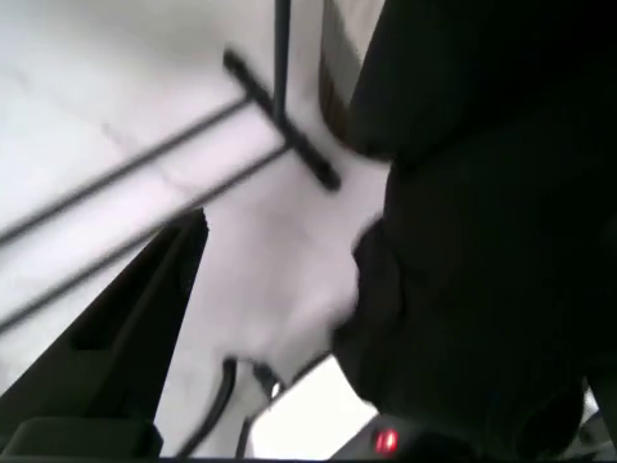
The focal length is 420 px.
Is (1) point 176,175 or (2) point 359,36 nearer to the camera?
(2) point 359,36

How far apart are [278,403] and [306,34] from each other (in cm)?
84.8

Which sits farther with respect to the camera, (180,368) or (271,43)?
(271,43)

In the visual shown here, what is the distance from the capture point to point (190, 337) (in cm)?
74.2

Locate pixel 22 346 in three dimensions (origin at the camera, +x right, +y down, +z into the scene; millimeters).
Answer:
(-474, 192, 714)

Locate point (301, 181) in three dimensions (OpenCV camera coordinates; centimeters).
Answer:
(-1.3, -10.2, 86.9)

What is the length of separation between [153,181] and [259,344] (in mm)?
379

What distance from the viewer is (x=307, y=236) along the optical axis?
83.0 cm

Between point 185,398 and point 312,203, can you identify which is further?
point 312,203

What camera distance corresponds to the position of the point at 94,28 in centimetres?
95.2

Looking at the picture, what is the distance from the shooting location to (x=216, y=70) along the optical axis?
0.944 meters

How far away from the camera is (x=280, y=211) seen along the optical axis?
842 millimetres

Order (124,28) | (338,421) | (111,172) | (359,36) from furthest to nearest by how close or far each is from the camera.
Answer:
(124,28) → (111,172) → (359,36) → (338,421)

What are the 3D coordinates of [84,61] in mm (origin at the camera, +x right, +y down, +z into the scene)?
(-481, -367, 921)

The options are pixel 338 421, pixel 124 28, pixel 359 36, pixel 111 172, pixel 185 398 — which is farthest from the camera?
pixel 124 28

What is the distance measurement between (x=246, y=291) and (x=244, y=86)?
1.476ft

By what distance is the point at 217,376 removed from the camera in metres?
0.724

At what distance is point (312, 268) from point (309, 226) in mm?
85

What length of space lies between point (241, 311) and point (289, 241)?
0.164 metres

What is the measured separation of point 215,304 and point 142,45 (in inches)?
24.09

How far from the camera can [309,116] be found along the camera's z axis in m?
0.918

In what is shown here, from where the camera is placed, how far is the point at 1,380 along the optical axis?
0.694 meters

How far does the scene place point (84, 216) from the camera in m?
0.802
